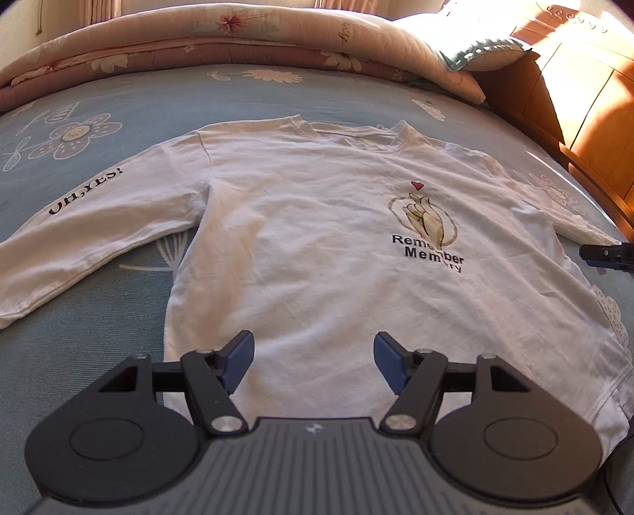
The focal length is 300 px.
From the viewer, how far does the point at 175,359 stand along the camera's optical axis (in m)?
0.15

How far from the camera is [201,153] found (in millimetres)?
292

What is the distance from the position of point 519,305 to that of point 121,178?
0.41 meters

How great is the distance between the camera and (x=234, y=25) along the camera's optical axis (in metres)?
0.60

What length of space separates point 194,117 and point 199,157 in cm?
15.3

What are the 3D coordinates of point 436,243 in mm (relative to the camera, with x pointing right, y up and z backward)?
(116, 23, -263)

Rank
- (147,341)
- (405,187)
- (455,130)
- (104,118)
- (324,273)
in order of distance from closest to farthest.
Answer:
(147,341) → (324,273) → (405,187) → (104,118) → (455,130)

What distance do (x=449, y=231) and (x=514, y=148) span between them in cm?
59.6

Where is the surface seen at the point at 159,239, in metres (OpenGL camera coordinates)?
(-0.120, 0.022, -0.208)

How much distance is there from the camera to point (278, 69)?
26.42 inches

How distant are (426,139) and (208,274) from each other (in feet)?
1.37

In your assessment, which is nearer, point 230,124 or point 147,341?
point 147,341

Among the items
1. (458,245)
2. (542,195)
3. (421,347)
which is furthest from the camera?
(542,195)

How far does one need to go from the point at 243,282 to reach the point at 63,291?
0.14 m

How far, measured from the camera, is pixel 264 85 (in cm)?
52.9

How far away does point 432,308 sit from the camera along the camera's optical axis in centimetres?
20.8

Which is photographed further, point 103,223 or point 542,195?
point 542,195

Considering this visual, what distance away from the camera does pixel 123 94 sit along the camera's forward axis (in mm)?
453

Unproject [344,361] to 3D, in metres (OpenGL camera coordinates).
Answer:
(0.018, -0.056, -0.171)

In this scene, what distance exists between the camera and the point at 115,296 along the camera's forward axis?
0.556ft

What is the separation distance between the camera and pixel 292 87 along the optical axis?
1.799ft

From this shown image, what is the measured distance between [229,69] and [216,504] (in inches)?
32.44

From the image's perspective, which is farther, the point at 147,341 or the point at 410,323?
the point at 410,323
